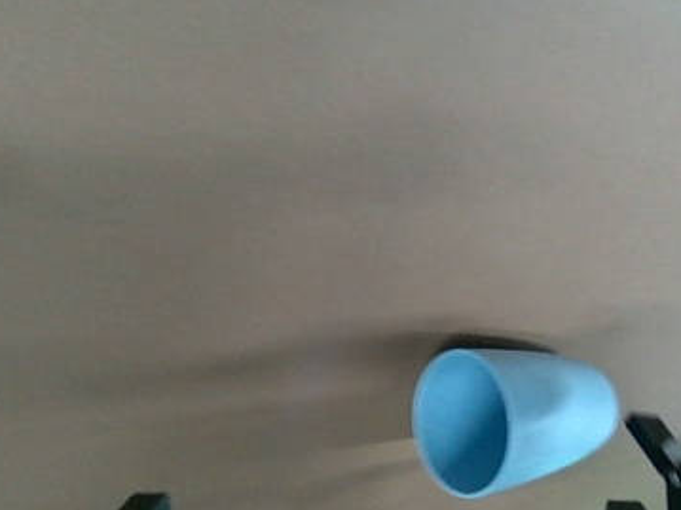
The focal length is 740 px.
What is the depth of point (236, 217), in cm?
30.4
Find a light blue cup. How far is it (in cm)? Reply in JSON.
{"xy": [535, 433], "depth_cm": 36.9}
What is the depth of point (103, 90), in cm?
25.2
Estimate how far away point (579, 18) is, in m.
0.334
